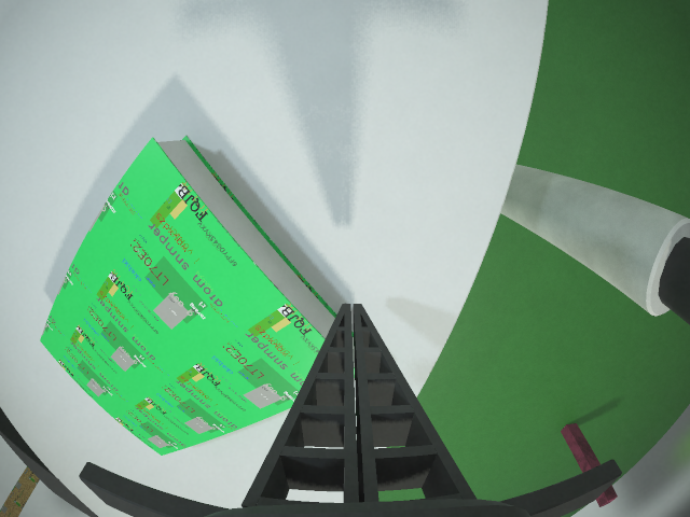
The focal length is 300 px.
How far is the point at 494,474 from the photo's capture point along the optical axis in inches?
56.34

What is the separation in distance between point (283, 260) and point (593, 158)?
1080 millimetres

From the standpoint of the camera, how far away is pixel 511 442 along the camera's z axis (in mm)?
1277

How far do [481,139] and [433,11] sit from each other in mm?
72

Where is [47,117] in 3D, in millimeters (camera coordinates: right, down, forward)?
(-213, -101, 124)

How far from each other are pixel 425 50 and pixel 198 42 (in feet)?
0.382

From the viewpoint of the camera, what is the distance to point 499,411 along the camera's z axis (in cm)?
115.8

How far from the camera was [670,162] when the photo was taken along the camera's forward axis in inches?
27.12

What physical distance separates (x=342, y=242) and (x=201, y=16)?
0.490ft

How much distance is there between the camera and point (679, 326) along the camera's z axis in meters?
1.023

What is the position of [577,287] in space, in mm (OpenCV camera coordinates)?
(878, 108, 906)

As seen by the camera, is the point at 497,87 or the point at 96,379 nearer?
the point at 497,87

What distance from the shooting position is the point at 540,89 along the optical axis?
0.662 metres

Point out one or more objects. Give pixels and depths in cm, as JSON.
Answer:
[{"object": "book", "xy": [183, 307], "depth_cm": 13.9}]

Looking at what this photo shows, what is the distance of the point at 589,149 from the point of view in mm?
716

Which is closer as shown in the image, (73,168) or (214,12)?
(214,12)

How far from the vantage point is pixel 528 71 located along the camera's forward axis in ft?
0.393

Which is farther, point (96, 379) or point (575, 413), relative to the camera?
point (575, 413)
